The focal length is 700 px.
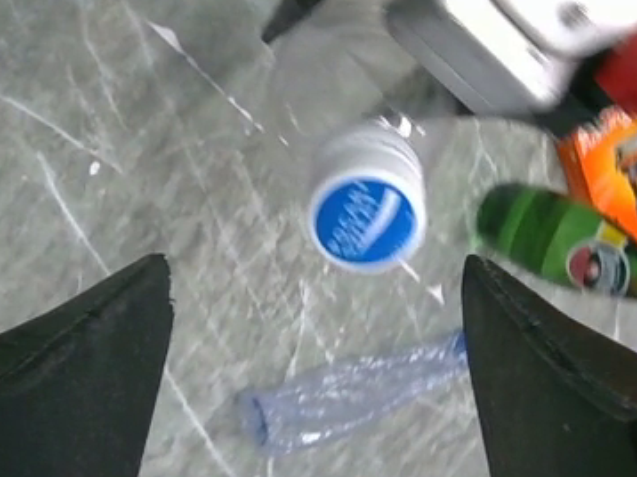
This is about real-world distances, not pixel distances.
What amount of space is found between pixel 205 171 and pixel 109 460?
1.119 feet

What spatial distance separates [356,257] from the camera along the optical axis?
177mm

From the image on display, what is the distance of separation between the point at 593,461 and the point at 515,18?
0.11m

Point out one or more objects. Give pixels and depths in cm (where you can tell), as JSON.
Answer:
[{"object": "blue cap", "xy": [367, 216], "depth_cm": 17.1}, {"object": "green glass bottle", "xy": [593, 255]}]

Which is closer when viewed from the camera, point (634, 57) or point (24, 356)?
point (24, 356)

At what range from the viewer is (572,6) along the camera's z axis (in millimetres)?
153

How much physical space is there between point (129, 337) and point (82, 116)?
1.001 ft

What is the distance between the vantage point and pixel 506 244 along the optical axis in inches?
21.54

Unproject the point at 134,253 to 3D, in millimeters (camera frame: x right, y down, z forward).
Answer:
(-114, 9, 440)

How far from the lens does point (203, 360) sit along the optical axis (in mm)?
491

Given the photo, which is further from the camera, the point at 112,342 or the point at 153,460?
the point at 153,460

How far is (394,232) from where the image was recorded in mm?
172

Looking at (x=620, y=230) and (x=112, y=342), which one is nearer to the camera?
(x=112, y=342)

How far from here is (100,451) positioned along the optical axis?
0.11 meters

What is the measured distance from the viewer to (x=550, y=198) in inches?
20.79

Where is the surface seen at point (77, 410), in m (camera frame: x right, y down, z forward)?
(-0.034, 0.024, 0.101)

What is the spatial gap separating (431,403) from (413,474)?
7.1cm

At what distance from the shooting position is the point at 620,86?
0.15m
